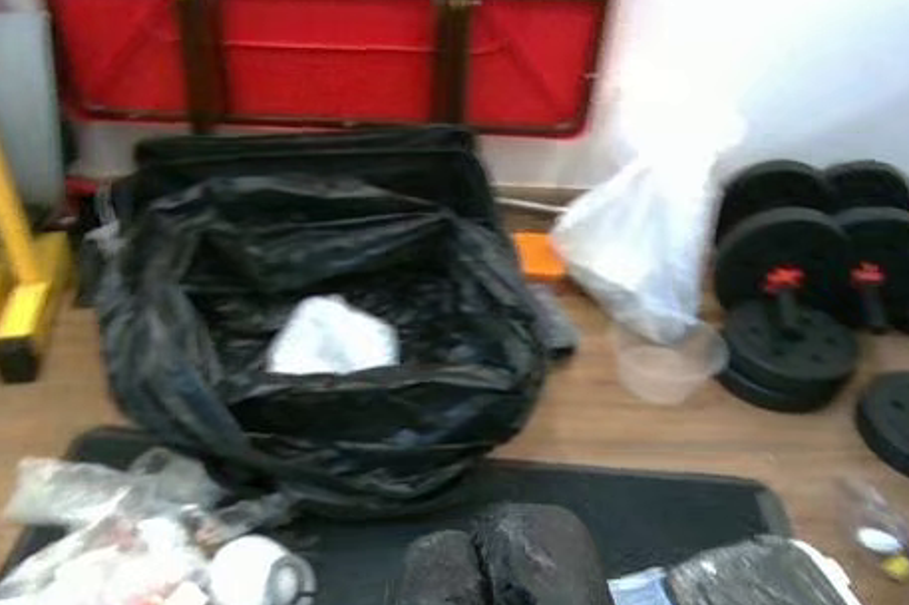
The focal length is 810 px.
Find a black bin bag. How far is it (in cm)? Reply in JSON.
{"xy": [215, 269], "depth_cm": 99.7}
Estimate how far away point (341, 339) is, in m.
1.01
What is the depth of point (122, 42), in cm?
120.2
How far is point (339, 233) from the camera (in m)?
1.01
